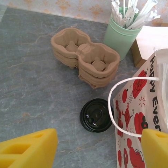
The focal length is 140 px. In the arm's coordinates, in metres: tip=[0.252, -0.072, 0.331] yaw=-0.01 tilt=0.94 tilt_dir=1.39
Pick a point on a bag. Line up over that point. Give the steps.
Bag: pixel (141, 115)
Where the gripper would land: (74, 149)
Offset right in the picture ≈ 0.108 m
Offset up in the picture ≈ 0.051 m
Picture right, in the arm's axes = (cos(yaw), sin(yaw)) = (cos(-0.01), sin(-0.01)) = (1.000, -0.010)
Picture up, in the arm's axes = (-sin(yaw), cos(yaw)) = (0.010, 1.000)
Move = offset right * picture right + offset up * picture up = 0.108 * (1.000, -0.010) + 0.051 * (0.010, 1.000) = (0.109, 0.050) m
Goal = tip + move = (0.252, -0.072) + (0.109, 0.050) = (0.361, -0.022) m
Distance to move = sqrt(0.109^2 + 0.050^2) = 0.120 m
Lined up before moving (within 0.02 m)? 0.120 >= 0.02, so no
